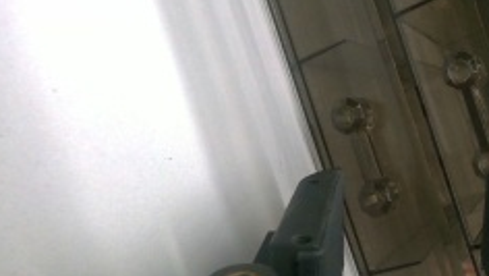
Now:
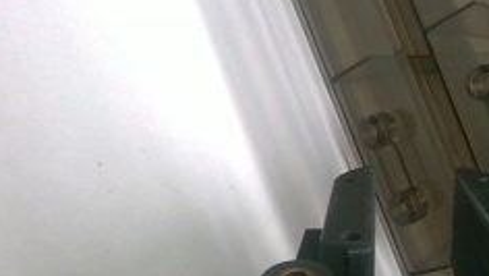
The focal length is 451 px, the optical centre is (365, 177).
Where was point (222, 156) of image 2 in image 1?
[171, 117]
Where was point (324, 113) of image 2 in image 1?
[284, 94]
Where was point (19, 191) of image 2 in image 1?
out of view
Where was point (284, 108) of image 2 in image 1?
[243, 80]
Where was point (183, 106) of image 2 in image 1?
[128, 51]
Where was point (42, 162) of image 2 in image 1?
out of view
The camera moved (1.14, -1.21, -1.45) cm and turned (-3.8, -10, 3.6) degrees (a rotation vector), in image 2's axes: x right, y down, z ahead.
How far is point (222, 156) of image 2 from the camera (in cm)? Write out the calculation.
Same point in image 1: (171, 117)
Lens distortion: small
Corrected for the turn = (171, 117) rotated by (3.8, 10, -3.6) degrees = (253, 100)
Disparity in y = 100 - 156 = -56 px
Pixels from centre = 100 - 177 = -77 px
Depth = (focal length × move down - pixels from centre × move ahead) / disparity = (451 × (-1.21) - (-77) × (-1.45)) / (-56) = (-545.71 - 111.65) / (-56) = -657.36 / (-56) = 11.7 cm
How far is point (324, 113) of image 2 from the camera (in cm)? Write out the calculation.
Same point in image 1: (284, 94)
Lens distortion: small
Corrected for the turn = (284, 94) rotated by (3.8, 10, -3.6) degrees = (357, 67)
Disparity in y = 67 - 113 = -46 px
Pixels from centre = 67 - 177 = -110 px
Depth = (focal length × move down - pixels from centre × move ahead) / disparity = (451 × (-1.21) - (-110) × (-1.45)) / (-46) = (-545.71 - 159.5) / (-46) = -705.21 / (-46) = 15.3 cm
